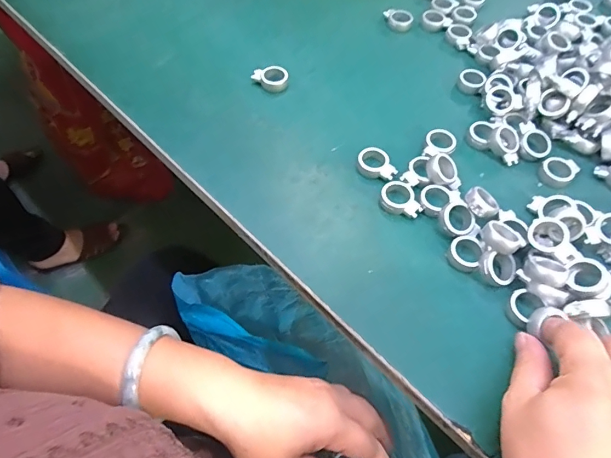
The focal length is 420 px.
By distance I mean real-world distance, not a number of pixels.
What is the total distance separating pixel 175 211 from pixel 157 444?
98.6cm

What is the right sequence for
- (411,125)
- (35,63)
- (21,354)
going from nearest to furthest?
(21,354) → (411,125) → (35,63)

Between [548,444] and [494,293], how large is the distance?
116 mm

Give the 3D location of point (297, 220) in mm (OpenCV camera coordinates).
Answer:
(-6, -7, 336)

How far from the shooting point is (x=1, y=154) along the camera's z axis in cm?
117.5

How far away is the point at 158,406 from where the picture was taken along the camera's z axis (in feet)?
0.87

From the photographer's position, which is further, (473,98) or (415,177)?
(473,98)

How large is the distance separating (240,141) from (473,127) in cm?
20.4

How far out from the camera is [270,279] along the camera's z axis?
1.460ft

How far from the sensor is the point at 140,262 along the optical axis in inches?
44.93

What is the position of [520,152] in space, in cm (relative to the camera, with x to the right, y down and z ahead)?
(18.4, -6.6, 35.6)

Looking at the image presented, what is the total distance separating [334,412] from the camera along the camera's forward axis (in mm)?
282

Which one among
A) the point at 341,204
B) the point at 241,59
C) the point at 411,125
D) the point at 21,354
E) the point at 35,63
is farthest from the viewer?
the point at 35,63

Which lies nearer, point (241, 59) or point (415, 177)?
point (415, 177)

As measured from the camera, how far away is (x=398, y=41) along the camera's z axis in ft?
1.47

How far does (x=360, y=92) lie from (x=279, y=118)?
8.6 centimetres

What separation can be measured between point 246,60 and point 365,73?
119 millimetres

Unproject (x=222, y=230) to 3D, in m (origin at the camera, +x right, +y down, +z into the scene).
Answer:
(-0.233, 0.004, 1.180)

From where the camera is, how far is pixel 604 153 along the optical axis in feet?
1.15

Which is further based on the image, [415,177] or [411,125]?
[411,125]

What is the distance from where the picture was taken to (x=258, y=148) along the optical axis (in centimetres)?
35.7

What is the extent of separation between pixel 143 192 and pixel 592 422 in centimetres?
111.7

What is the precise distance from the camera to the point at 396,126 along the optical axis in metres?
0.38
